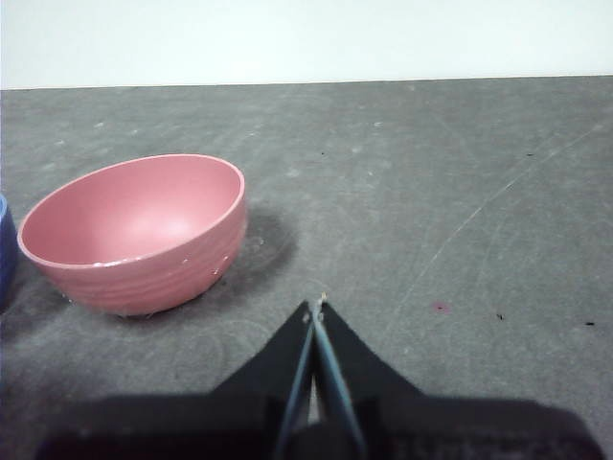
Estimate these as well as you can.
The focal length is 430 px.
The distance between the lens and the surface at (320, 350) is 11 centimeters.
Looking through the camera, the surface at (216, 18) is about 74 centimeters away.
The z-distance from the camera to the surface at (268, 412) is 6 centimeters.
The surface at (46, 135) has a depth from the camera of 64 centimeters.
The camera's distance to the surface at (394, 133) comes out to 55 centimeters.
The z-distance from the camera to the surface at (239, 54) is 77 centimeters.
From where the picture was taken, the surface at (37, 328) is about 31 centimeters away.
